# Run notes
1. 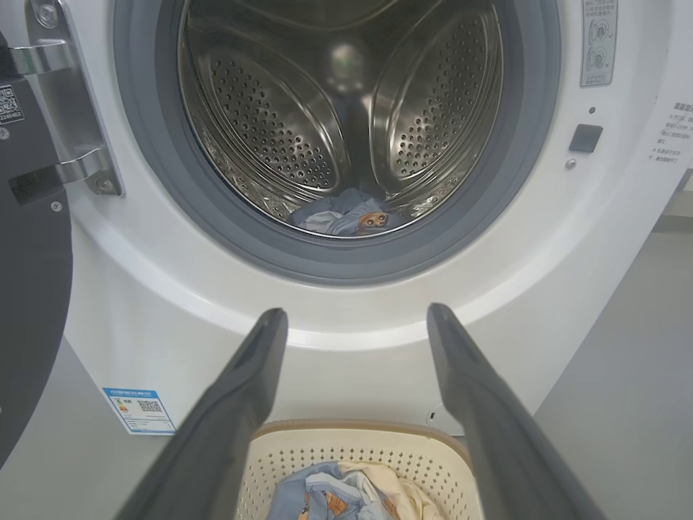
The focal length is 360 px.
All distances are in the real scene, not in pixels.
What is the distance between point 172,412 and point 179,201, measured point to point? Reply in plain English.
About 0.298 m apart.

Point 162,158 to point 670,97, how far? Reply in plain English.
About 0.391 m.

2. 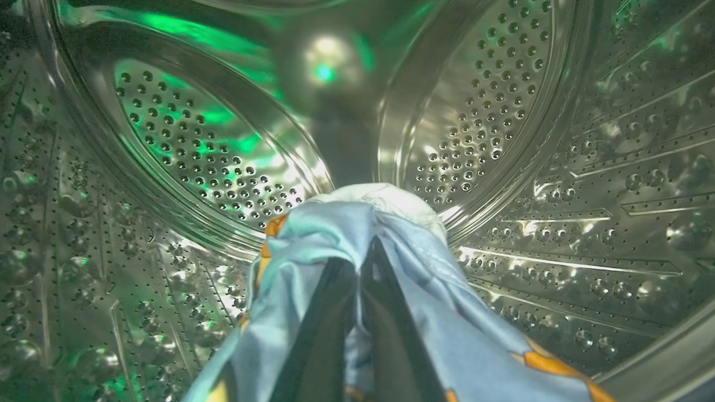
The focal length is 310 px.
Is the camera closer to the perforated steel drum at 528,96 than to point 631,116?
no

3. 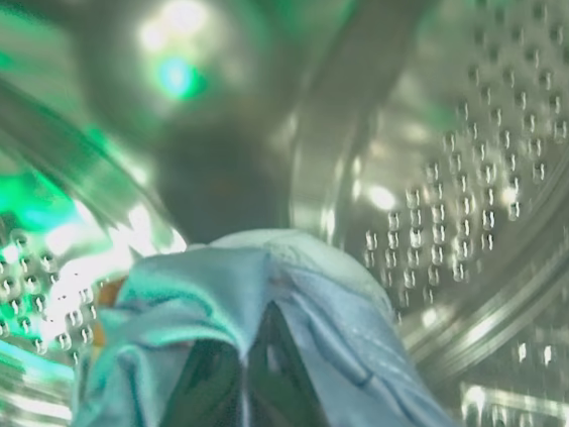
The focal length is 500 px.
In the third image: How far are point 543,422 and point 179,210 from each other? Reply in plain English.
Close to 0.234 m.

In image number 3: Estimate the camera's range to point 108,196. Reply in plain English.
Close to 0.293 m.

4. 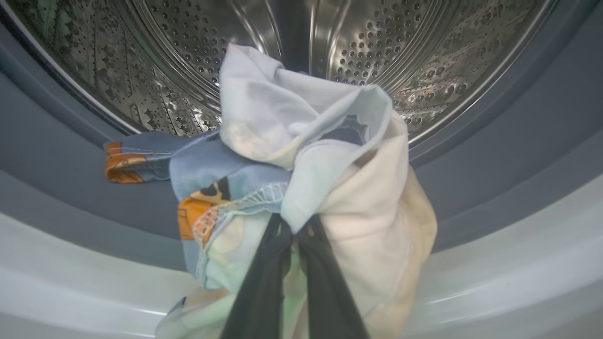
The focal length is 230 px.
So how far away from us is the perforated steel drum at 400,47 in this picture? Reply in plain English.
0.381 m or so.

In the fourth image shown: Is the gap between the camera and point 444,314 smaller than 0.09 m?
no

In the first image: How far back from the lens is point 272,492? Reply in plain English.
Somewhere near 0.443 m.

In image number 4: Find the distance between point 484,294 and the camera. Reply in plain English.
Roughly 0.143 m from the viewpoint.

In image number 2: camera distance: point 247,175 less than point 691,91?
no

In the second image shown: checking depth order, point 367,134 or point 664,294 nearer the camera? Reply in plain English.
It looks like point 664,294 is nearer.

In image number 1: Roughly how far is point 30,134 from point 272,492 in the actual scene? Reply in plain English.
Roughly 0.442 m in a straight line.

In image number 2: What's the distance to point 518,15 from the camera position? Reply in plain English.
That's 0.285 m.

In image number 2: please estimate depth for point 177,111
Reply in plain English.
0.321 m or so.

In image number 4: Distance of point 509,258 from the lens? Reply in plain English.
Looks like 0.127 m.

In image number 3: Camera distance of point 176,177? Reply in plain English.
0.288 m, roughly.

